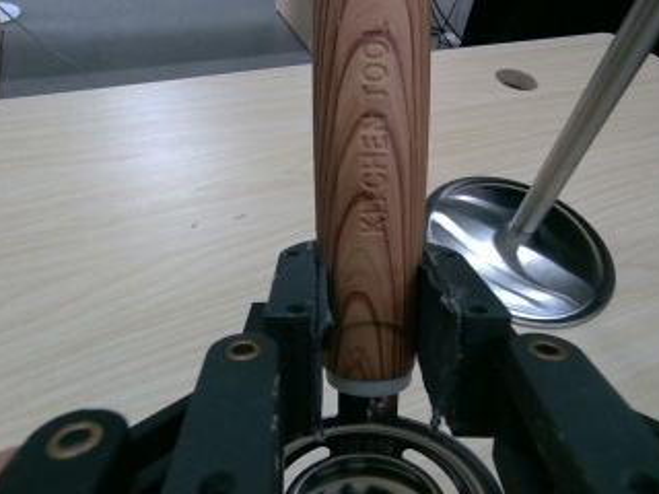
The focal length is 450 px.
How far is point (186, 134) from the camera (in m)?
0.39
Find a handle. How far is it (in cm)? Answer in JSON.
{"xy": [371, 186], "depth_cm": 9.4}
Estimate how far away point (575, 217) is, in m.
0.37
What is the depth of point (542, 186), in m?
0.30
